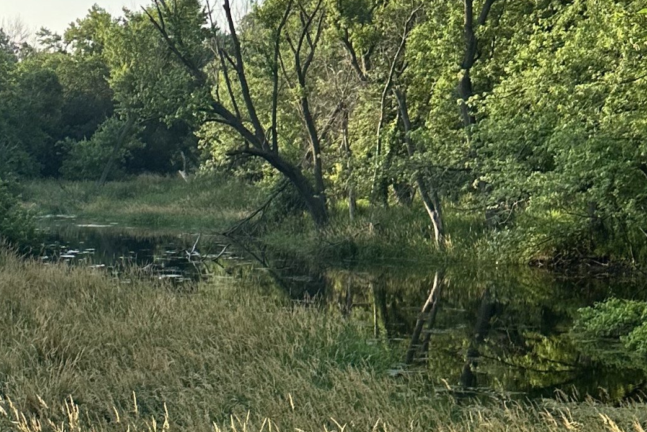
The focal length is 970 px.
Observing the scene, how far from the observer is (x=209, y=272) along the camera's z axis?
2368 cm

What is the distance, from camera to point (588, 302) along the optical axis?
20189 millimetres

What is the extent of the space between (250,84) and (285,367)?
28.4m

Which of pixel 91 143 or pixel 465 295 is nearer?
pixel 465 295

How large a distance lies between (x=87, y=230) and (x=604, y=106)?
2296 centimetres

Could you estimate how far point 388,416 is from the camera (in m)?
8.95

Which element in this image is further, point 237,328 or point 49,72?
point 49,72

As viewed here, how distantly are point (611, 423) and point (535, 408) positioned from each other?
211 cm

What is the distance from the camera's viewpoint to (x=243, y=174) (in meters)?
43.6

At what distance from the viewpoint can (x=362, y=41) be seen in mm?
33112

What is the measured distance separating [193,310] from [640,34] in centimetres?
933

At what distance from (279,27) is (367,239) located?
780cm

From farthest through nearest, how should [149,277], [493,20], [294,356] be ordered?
[493,20]
[149,277]
[294,356]

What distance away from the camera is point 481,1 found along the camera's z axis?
28231 mm

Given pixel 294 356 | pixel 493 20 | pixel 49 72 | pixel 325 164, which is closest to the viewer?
pixel 294 356

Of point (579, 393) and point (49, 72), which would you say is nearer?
point (579, 393)

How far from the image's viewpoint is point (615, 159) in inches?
747

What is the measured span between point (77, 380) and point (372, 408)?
10.8ft

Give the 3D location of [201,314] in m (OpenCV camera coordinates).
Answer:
(-1.81, 1.46, 14.14)

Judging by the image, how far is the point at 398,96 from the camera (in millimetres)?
31035

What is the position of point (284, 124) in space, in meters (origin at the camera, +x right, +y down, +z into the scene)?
(-1.55, -3.41, 36.91)

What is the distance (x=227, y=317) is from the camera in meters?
13.9

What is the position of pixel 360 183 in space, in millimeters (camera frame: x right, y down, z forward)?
(1112, -1009, 31775)
